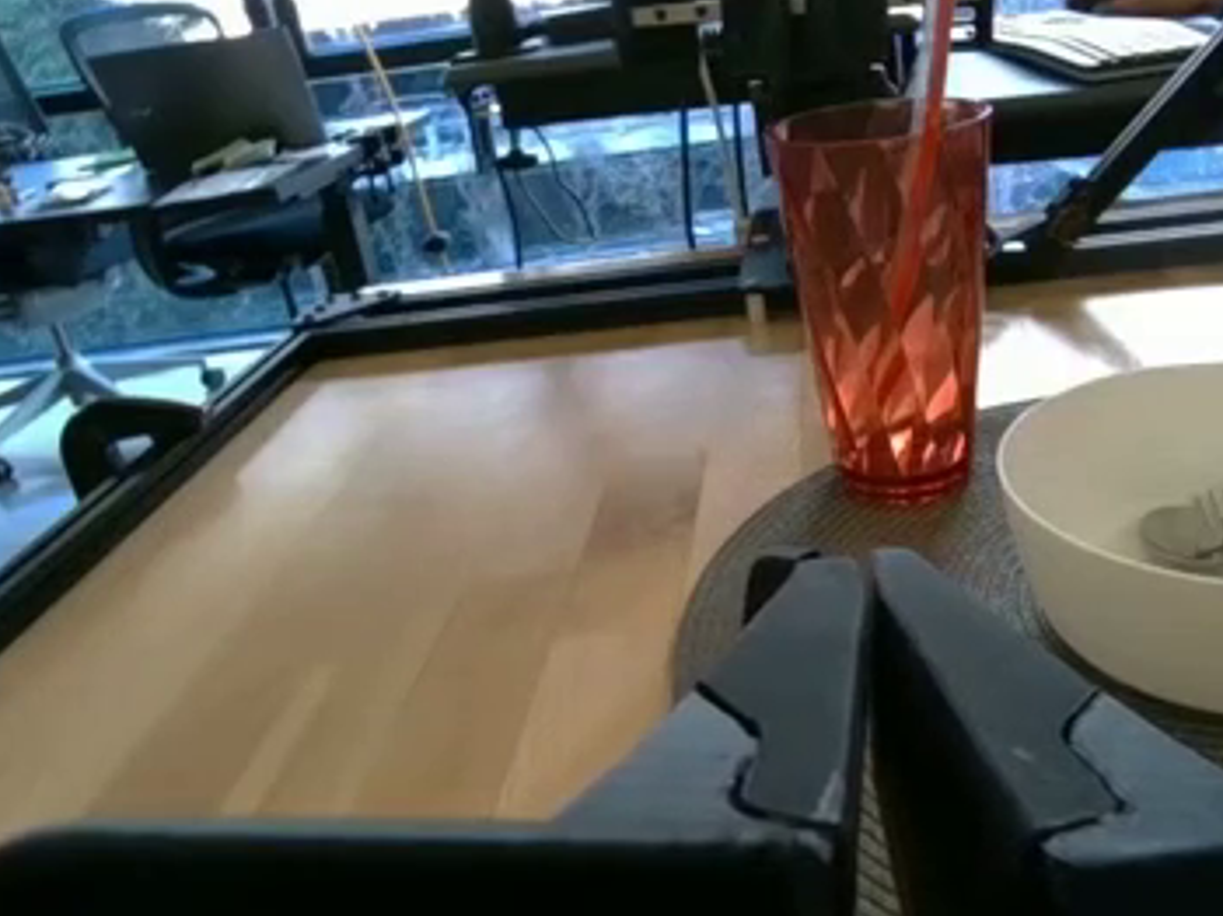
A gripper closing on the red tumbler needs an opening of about 7.2cm.
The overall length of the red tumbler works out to 16.9cm.
